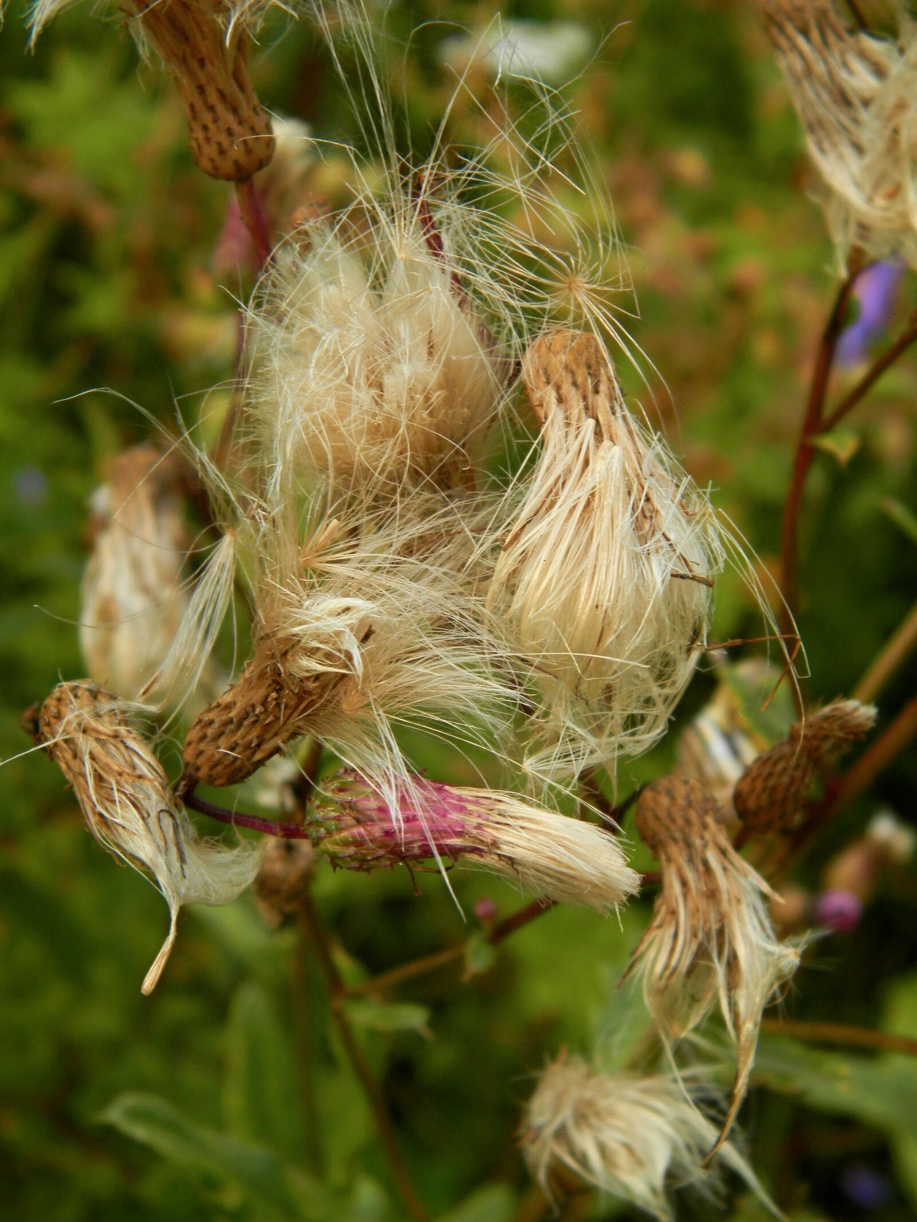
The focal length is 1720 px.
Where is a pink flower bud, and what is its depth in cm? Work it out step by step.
Location: (470, 839)
Endpoints: (313, 806), (638, 877)
Apparent size = √((638 − 313)² + (877 − 806)²) = 333 px
Physical size ≈ 2.3 cm
Distance = focal length × physical size / apparent size = 1720 × 2.3 / 333 = 11.9 cm
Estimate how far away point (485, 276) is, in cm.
13.4
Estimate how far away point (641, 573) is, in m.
0.121
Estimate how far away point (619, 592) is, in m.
0.120
